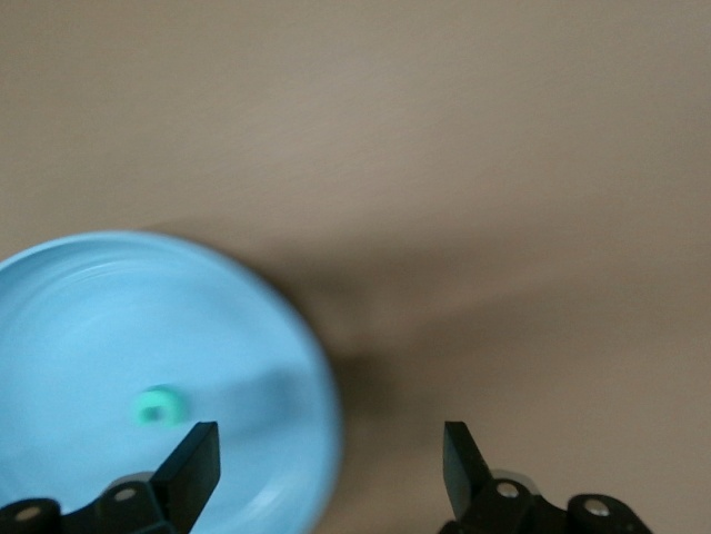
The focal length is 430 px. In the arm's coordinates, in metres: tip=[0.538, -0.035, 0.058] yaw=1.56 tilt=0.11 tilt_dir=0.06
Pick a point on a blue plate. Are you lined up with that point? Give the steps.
Blue plate: at (139, 336)
Spot straight below the gripper: (338, 363)
Error right in the image ~ -0.100 m
Error up in the image ~ 0.020 m
Image right, in the arm's axes = (cos(yaw), sin(yaw)) = (cos(1.56), sin(1.56)) = (0.011, 1.000)
Image up, in the arm's axes = (-sin(yaw), cos(yaw)) = (-1.000, 0.011)
Move = error right * image right + error up * image up = -0.100 * (0.011, 1.000) + 0.020 * (-1.000, 0.011) = (-0.021, -0.100) m
Target = tip + move = (0.538, -0.035) + (-0.021, -0.100) = (0.517, -0.135) m
Length of the move = sqrt((-0.021)**2 + (-0.100)**2) = 0.102 m
Lined up (within 0.02 m)? 0.102 >= 0.02, so no
